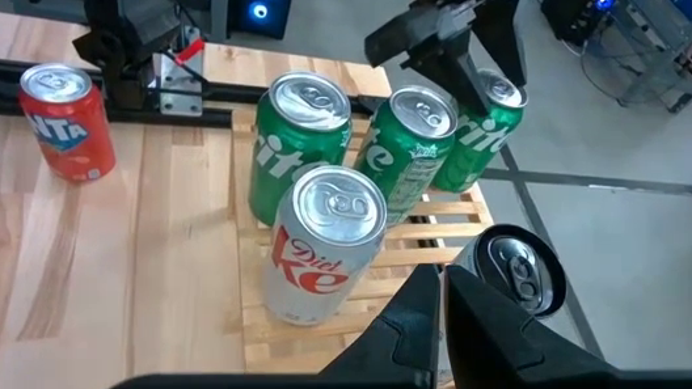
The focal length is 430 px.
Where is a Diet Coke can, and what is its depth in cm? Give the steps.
Position in the image: (328, 231)
Endpoints: (273, 234), (372, 257)
Apparent span = √((372 - 273)² + (257 - 234)²) = 102 px
Physical span ≈ 5.8 cm
Distance from the camera = focal length × physical span / apparent span = 430 × 5.8 / 102 = 24.5 cm
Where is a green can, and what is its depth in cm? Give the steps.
Position in the image: (304, 105)
Endpoints: (254, 145), (343, 154)
Apparent span = √((343 - 254)² + (154 - 145)²) = 89 px
Physical span ≈ 5.9 cm
Distance from the camera = focal length × physical span / apparent span = 430 × 5.9 / 89 = 28.5 cm
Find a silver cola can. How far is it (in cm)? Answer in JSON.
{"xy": [506, 256], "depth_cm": 21.9}
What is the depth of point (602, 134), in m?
2.682
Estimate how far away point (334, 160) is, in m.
0.293
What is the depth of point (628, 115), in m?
2.954
